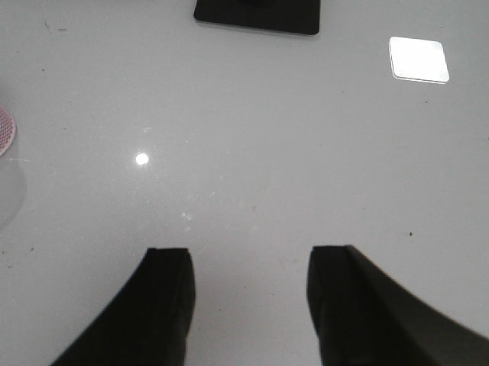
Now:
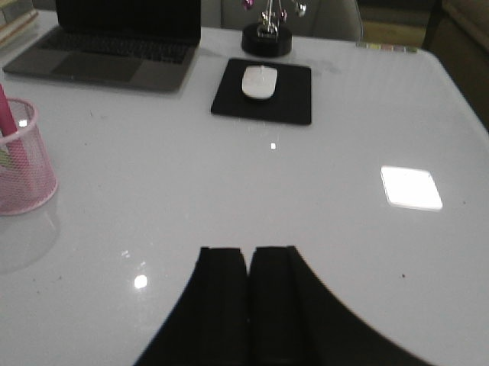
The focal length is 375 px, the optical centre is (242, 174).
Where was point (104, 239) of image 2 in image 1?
[77, 199]
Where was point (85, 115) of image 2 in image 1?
[39, 27]
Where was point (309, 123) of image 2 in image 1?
[317, 30]
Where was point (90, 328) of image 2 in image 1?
[71, 307]
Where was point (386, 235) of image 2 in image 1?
[396, 184]
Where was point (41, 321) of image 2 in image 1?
[17, 301]
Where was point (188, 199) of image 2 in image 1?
[171, 144]
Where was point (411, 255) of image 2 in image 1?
[422, 209]
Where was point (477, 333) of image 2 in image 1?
[483, 299]
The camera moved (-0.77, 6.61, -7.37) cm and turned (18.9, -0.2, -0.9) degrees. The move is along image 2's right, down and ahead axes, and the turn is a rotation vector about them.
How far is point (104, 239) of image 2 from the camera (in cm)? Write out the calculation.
In image 1: (77, 199)
Lens distortion: small
Without the rotation = (77, 199) rotated by (-18.9, 0.2, 0.9) degrees = (64, 328)
Parallax in y = 328 - 239 = 89 px
Pixels from centre = 328 - 174 = 154 px
Depth = (focal length * move down - pixels from centre * move ahead) / parallax = (375 * 6.61 - 154 * (-7.37)) / 89 = (2478.75 - (-1134.98)) / 89 = 3613.73 / 89 = 40.6 cm
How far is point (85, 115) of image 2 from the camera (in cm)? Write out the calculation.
In image 1: (39, 27)
Lens distortion: small
Without the rotation = (39, 27) rotated by (-18.9, 0.2, 0.9) degrees = (56, 155)
Parallax in y = 155 - 115 = 40 px
Pixels from centre = 155 - 174 = -19 px
Depth = (focal length * move down - pixels from centre * move ahead) / parallax = (375 * 6.61 - (-19) * (-7.37)) / 40 = (2478.75 - 140.03) / 40 = 2338.72 / 40 = 58.5 cm
